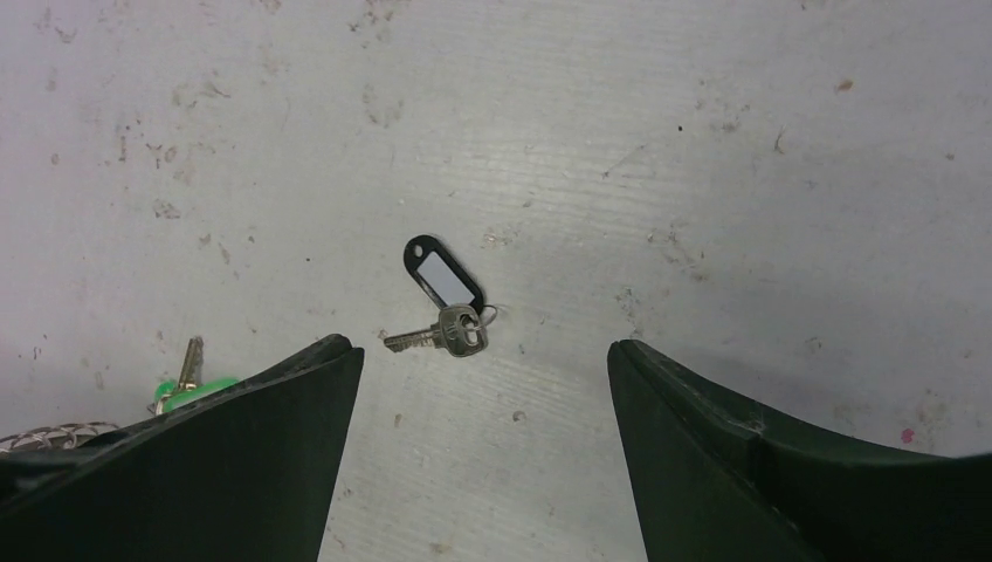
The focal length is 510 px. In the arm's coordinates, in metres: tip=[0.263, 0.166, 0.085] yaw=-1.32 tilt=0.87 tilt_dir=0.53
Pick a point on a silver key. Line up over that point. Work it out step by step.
Silver key: at (456, 334)
Where the gripper would land: (543, 313)
Gap right in the picture ≈ -0.040 m
Gap up in the picture ≈ -0.011 m
Picture right, in the arm's axes = (cos(yaw), sin(yaw)) = (cos(-1.32), sin(-1.32)) = (0.248, -0.969)
Picture up, in the arm's axes = (-sin(yaw), cos(yaw)) = (0.969, 0.248)
Move = gap right · picture right + gap up · picture up = -0.040 · (0.248, -0.969) + (-0.011) · (0.969, 0.248) = (-0.021, 0.036) m
Goal = tip + move = (0.263, 0.166) + (-0.021, 0.036) = (0.242, 0.202) m
Distance to move = √((-0.021)² + 0.036²) = 0.042 m
Lined up before the move (within 0.02 m)? 0.042 ≥ 0.02, so no
